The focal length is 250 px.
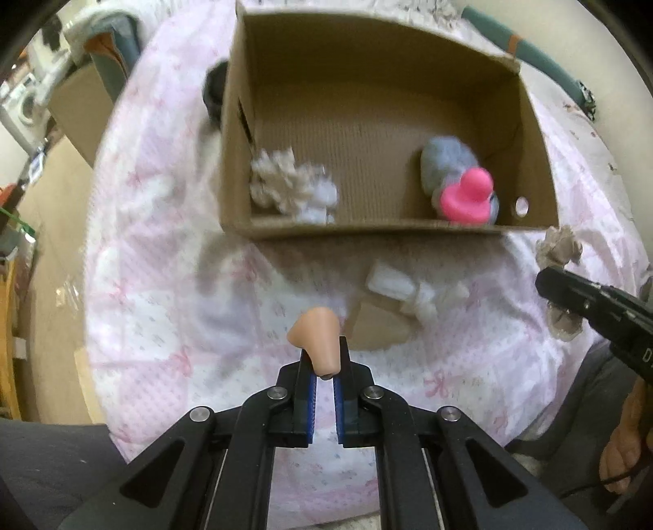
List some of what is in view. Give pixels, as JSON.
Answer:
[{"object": "peach cone", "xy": [316, 341]}]

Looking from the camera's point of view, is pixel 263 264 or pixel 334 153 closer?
pixel 263 264

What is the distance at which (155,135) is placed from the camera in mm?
211

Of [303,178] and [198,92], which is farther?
[198,92]

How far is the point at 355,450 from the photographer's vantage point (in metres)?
0.152

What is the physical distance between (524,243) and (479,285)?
10.3cm

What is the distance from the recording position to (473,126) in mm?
245

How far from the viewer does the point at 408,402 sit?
17.5 cm

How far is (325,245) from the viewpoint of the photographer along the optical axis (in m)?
0.212

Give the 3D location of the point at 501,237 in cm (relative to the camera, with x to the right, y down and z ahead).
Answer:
(20.3, -4.6, 23.3)

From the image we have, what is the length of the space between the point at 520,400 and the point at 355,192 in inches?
10.94

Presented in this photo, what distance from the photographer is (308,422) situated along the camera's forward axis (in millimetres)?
68

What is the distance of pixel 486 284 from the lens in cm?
21.7

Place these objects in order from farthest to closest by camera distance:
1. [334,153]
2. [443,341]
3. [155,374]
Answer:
[334,153] > [443,341] > [155,374]

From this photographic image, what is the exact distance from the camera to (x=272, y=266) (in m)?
0.199

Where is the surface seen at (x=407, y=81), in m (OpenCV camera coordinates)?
(0.096, -0.226, 0.212)

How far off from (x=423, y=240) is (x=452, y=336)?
94 mm

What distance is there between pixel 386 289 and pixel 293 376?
0.134 m
